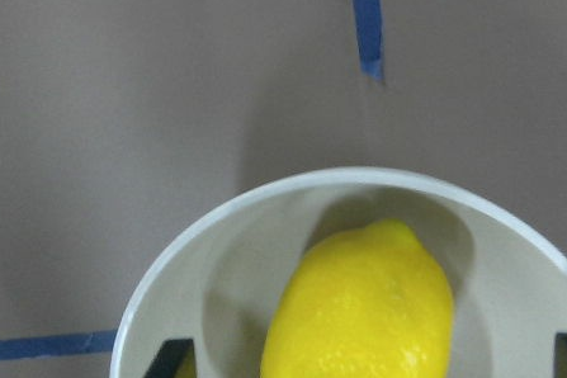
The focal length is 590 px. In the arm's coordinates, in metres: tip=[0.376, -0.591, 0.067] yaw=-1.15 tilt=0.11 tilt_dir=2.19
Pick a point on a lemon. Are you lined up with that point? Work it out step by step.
Lemon: at (354, 365)
Going straight down, the gripper lands at: (373, 316)
Error right in the image: about -0.006 m
Error up in the image: about -0.015 m
Image right, in the arm's axes = (cos(yaw), sin(yaw)) = (cos(-1.15), sin(-1.15)) = (0.408, -0.913)
Image up, in the arm's axes = (-sin(yaw), cos(yaw)) = (0.913, 0.408)
Move = error right * image right + error up * image up = -0.006 * (0.408, -0.913) + (-0.015) * (0.913, 0.408) = (-0.016, -0.001) m
Target = tip + move = (0.376, -0.591) + (-0.016, -0.001) = (0.360, -0.592) m
Distance to move = sqrt((-0.016)^2 + (-0.001)^2) = 0.016 m
Lined up (within 0.02 m)? 0.016 < 0.02, so yes
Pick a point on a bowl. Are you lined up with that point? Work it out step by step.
Bowl: at (213, 286)
Going straight down, the gripper lands at: (373, 316)
Error right in the image: about -0.061 m
Error up in the image: about -0.006 m (measured in the arm's xy plane; from this camera angle, the point appears above the landing spot)
Image right, in the arm's axes = (cos(yaw), sin(yaw)) = (cos(-1.15), sin(-1.15)) = (0.408, -0.913)
Image up, in the arm's axes = (-sin(yaw), cos(yaw)) = (0.913, 0.408)
Move = error right * image right + error up * image up = -0.061 * (0.408, -0.913) + (-0.006) * (0.913, 0.408) = (-0.030, 0.053) m
Target = tip + move = (0.376, -0.591) + (-0.030, 0.053) = (0.346, -0.538) m
Distance to move = sqrt((-0.030)^2 + 0.053^2) = 0.061 m
Lined up (within 0.02 m)? 0.061 >= 0.02, so no
